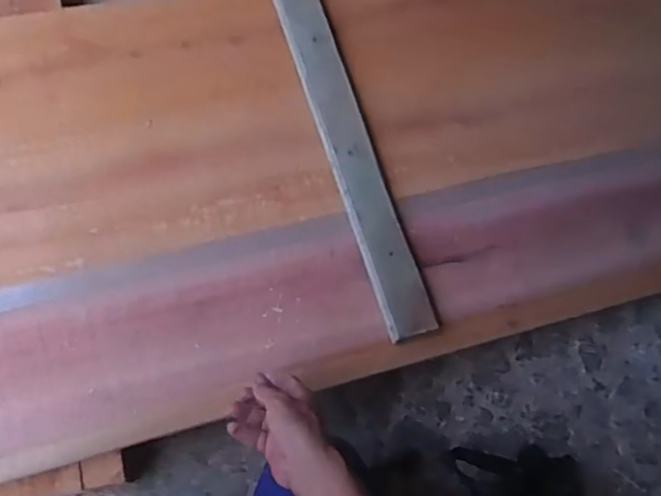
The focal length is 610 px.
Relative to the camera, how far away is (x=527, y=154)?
915 millimetres

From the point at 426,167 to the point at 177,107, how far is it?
1.191ft

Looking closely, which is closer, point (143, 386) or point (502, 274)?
point (143, 386)

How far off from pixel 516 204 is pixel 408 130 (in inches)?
7.30

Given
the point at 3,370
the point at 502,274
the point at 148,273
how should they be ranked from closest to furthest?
1. the point at 3,370
2. the point at 148,273
3. the point at 502,274

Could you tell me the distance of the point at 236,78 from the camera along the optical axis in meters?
0.910

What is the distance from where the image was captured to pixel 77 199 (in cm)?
77.8

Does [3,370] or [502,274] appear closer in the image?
[3,370]

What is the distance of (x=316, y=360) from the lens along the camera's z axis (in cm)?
77.1

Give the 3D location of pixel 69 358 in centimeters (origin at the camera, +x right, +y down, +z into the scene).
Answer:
(-31.7, 13.5, 69.7)

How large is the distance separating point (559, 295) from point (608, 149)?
0.248 m

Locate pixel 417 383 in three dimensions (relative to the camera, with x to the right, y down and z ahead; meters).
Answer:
(0.121, 0.194, 0.852)

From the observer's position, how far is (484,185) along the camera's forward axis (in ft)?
3.018

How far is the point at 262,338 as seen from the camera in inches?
30.03

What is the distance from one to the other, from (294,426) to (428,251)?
1.298 ft

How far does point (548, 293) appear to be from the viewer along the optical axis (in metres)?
0.873

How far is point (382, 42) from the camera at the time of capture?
94.0 cm

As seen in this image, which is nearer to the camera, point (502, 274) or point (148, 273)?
point (148, 273)

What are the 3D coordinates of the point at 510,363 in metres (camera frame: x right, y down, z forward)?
(0.258, 0.173, 0.893)

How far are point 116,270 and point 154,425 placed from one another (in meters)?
0.203

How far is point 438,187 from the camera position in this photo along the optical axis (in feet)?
3.002

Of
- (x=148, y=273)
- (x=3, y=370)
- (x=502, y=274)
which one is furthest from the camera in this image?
(x=502, y=274)

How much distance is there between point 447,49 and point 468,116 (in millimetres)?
96
